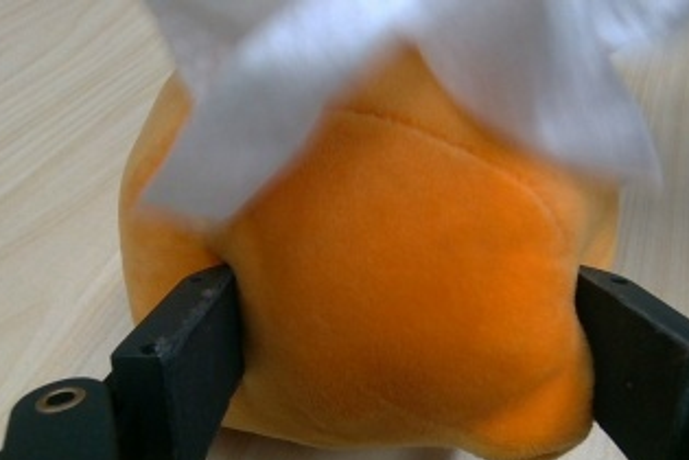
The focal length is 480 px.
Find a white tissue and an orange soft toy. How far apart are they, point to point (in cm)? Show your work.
White tissue: at (270, 53), depth ≈ 7.1 cm
Orange soft toy: at (405, 259), depth ≈ 7.3 cm
Offset across the image ≈ 3.7 cm
Depth offset = 7.3 − 7.1 = 0.2 cm
Distance = √(offset across the image² + depth offset²) = √(3.7² + 0.2²) = 3.7 cm
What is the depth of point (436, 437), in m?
0.082
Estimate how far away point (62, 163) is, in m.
0.205
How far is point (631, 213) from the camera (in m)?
0.206
